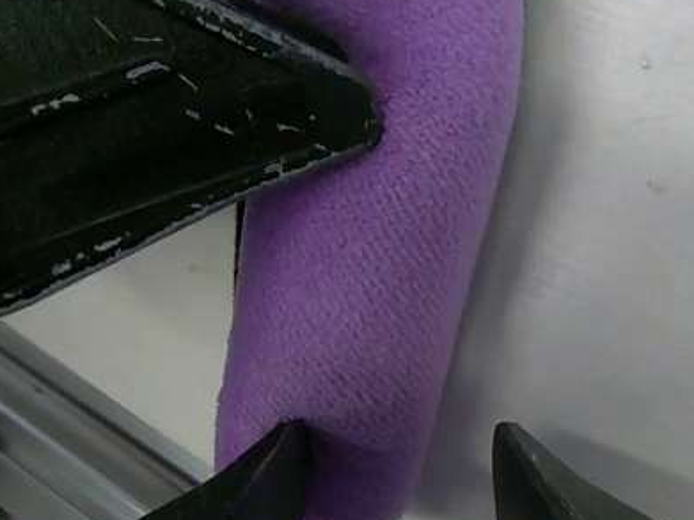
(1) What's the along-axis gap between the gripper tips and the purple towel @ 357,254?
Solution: 1.5 cm.
